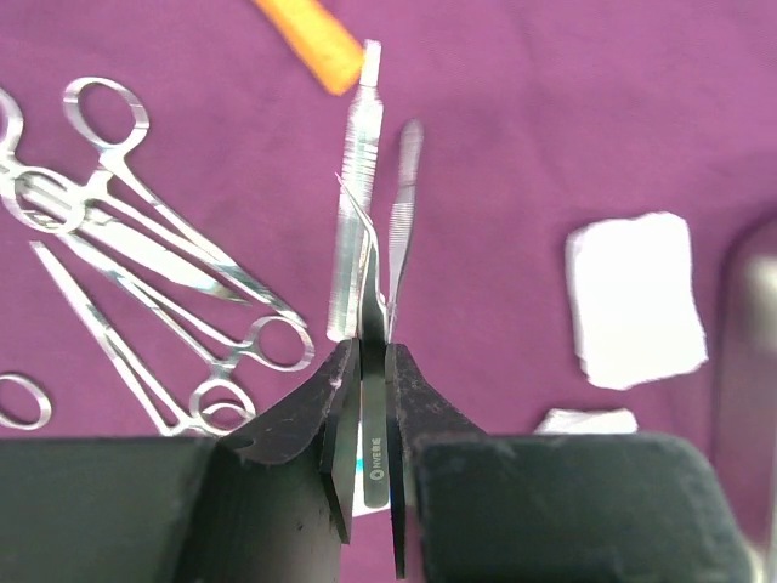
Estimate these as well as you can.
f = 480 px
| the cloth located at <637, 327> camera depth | 20.4cm |
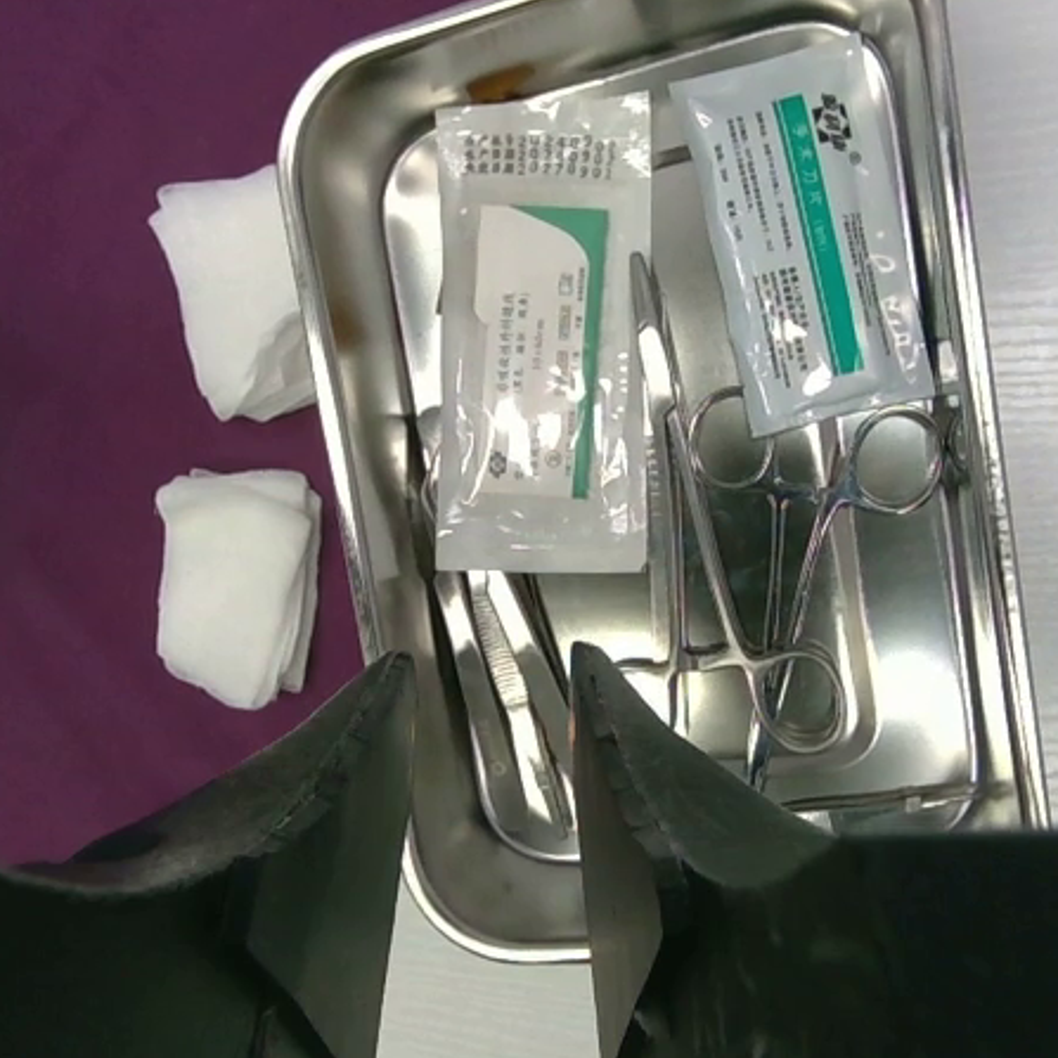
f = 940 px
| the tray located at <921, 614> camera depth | 24.5cm |
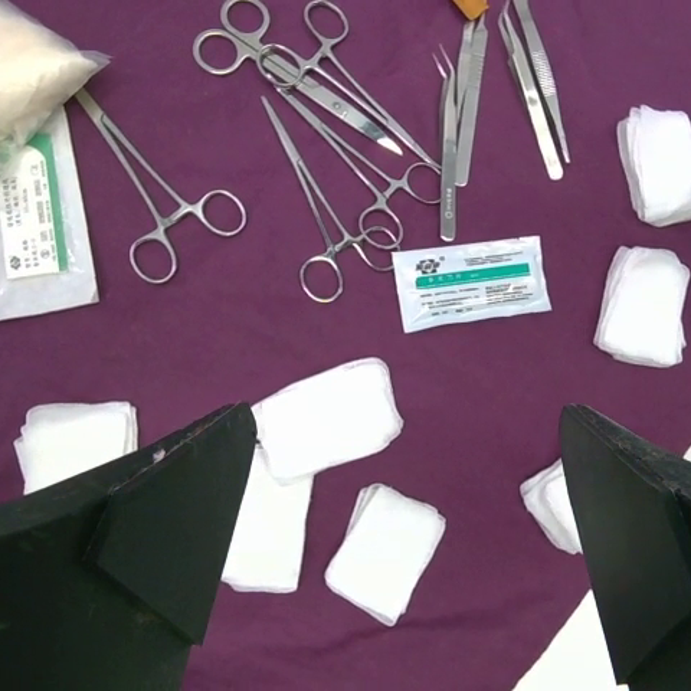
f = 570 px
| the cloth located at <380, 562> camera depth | 32.4cm |
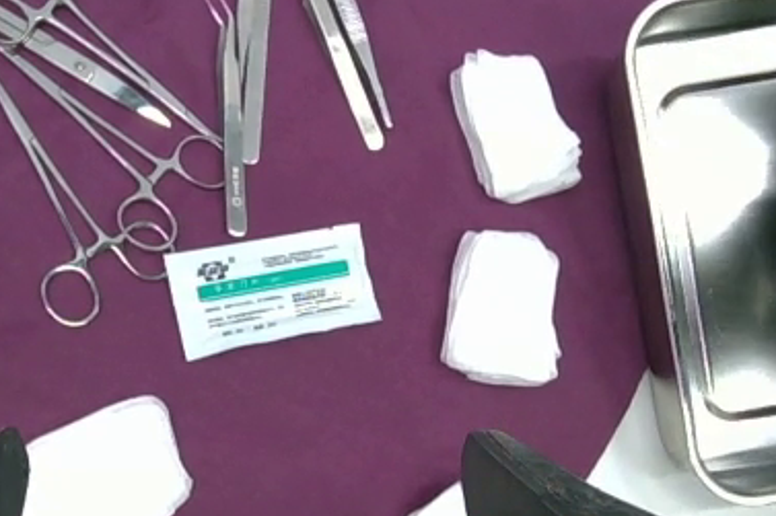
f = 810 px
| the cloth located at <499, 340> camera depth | 37.6cm |
